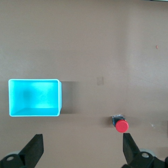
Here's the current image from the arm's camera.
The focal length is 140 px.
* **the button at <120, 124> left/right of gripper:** right
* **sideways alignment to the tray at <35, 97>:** left: 18.4 cm
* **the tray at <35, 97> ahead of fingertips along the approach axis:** 29.3 cm
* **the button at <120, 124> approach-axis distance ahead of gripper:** 23.1 cm
